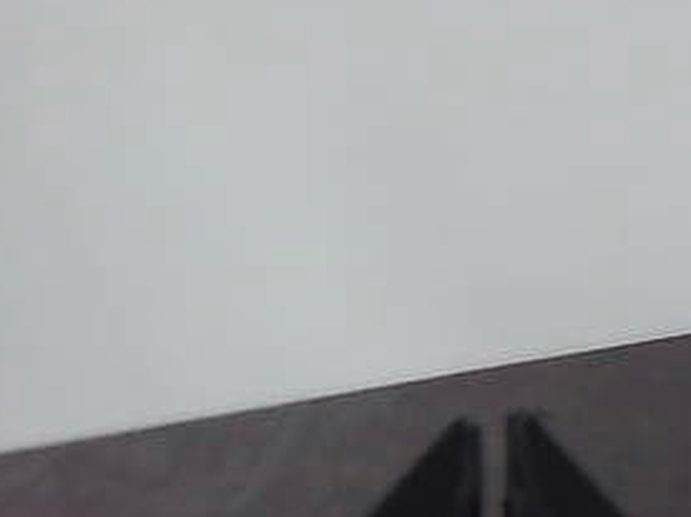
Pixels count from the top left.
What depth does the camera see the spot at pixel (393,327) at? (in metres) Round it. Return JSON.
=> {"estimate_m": 0.78}
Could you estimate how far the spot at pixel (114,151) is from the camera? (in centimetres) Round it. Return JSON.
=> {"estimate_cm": 78}
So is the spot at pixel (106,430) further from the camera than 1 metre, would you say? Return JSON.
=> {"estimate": false}
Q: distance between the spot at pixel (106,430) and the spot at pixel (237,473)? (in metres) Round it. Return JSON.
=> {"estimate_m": 0.16}
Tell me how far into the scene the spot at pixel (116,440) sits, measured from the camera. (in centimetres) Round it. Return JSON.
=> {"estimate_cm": 84}
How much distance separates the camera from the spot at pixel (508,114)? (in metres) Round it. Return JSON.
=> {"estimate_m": 0.71}
